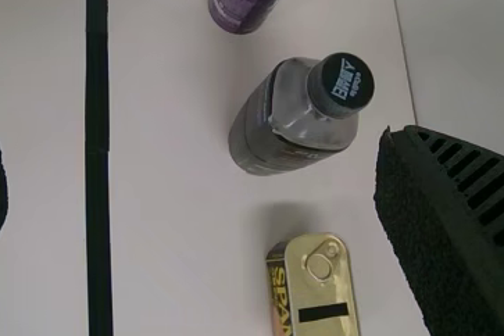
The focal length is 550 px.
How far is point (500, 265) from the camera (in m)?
0.07
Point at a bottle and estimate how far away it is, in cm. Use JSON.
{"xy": [299, 120], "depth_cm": 36.3}
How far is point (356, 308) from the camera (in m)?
0.43
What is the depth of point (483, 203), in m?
0.08
